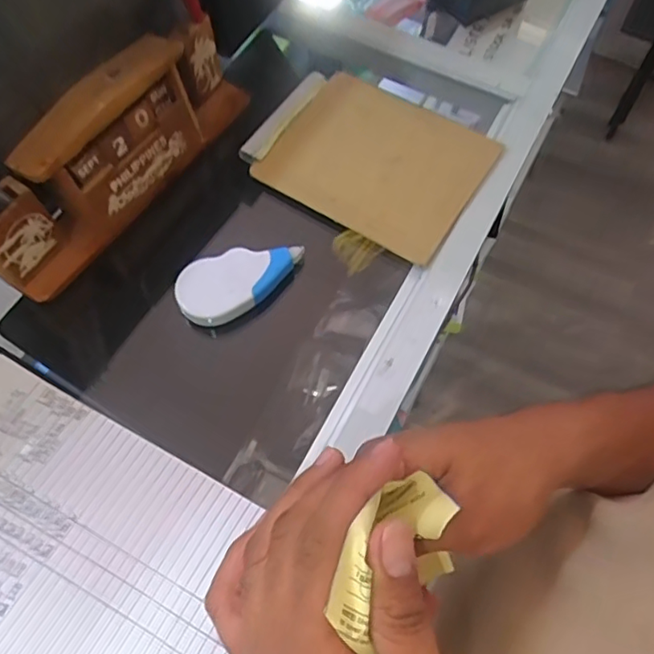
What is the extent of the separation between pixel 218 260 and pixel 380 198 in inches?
5.06

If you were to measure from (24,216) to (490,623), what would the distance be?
1.165 feet

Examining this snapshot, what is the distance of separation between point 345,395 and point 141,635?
0.599 feet

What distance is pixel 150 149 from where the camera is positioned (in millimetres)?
416

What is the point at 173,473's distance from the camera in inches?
13.76

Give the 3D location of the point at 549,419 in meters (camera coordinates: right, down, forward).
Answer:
(0.113, 0.047, 0.292)

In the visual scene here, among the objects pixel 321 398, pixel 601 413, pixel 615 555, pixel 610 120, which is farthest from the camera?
pixel 610 120

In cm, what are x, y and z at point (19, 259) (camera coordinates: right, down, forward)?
(-19.9, -4.3, 38.1)

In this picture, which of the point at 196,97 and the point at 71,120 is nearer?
the point at 71,120

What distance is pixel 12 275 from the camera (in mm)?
385

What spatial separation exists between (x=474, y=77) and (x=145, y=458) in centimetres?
41.6

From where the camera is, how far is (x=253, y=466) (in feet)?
1.92

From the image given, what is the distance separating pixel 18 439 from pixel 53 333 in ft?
0.43

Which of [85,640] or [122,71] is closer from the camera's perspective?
[85,640]

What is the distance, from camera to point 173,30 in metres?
0.42

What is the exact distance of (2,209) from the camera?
0.35 meters

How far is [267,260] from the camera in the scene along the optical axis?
40.4 cm

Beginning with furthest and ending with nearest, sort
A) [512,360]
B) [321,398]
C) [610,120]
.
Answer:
[610,120] > [512,360] > [321,398]

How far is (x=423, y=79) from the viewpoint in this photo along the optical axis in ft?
1.76

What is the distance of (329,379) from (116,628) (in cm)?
34.8

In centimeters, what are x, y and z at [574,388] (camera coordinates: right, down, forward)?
(64.6, 16.0, 150.3)

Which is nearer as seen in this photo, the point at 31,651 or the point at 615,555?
the point at 615,555

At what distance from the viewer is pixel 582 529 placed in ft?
0.96
